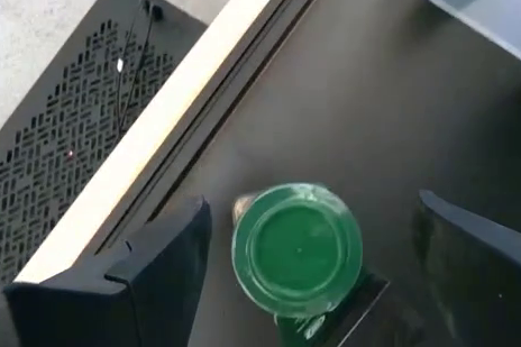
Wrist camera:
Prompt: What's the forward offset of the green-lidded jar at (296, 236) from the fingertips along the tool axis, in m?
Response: 0.009 m

